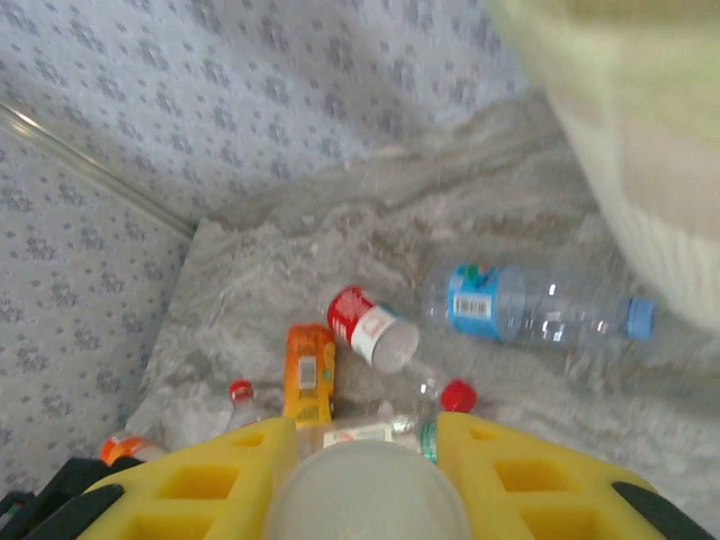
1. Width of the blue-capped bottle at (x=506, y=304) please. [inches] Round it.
3 inches
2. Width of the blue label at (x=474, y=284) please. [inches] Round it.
2 inches
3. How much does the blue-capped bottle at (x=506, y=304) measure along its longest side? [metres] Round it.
0.20 metres
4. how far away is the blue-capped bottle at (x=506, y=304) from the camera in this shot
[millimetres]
385 millimetres
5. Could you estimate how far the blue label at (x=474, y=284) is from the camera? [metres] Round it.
0.40 metres
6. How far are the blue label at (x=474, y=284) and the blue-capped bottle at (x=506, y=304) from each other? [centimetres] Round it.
3 centimetres
